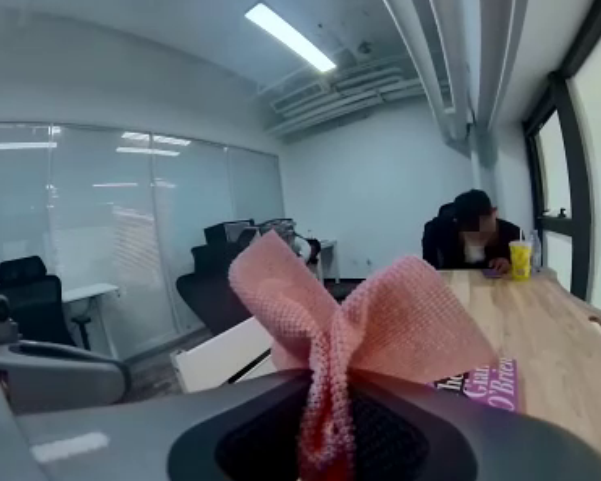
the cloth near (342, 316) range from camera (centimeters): 10.2
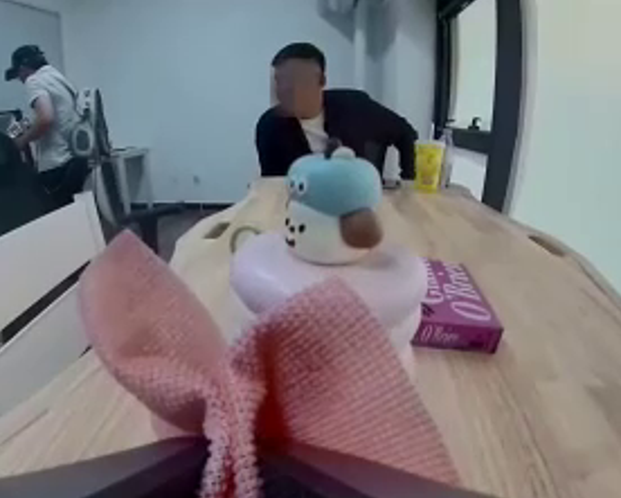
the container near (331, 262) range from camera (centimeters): 10.6
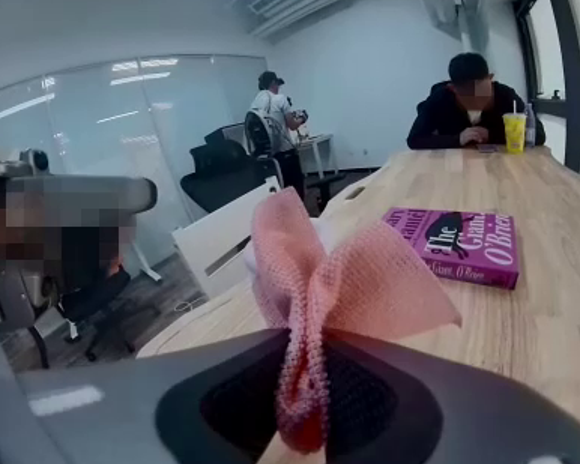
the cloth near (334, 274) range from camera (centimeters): 10.7
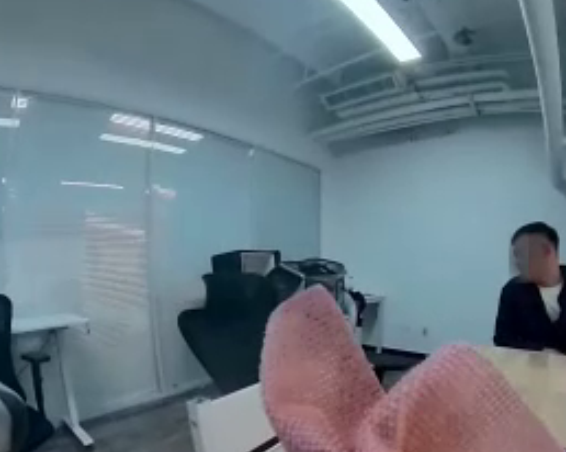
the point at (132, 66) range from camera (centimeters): 277.4
